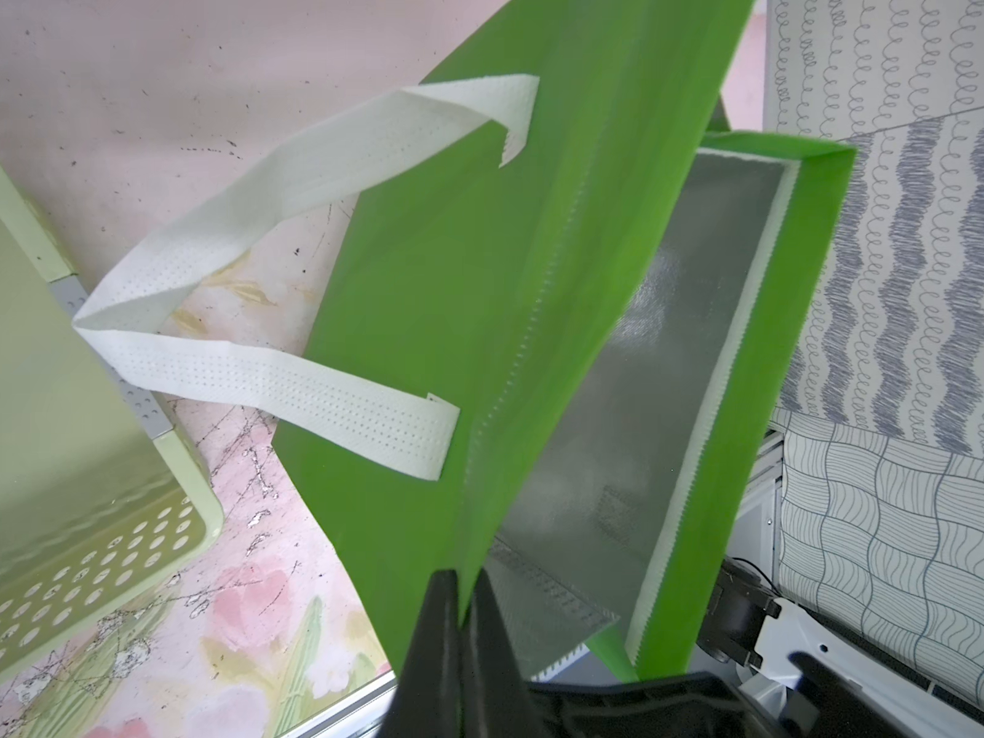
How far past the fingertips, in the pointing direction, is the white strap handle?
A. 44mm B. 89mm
B
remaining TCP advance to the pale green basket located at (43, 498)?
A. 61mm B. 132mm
B
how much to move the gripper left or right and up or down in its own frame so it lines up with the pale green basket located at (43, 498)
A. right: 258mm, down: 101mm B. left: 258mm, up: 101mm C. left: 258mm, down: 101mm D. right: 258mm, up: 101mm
C
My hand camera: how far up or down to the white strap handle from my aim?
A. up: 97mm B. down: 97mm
A
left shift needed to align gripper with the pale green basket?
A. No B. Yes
B
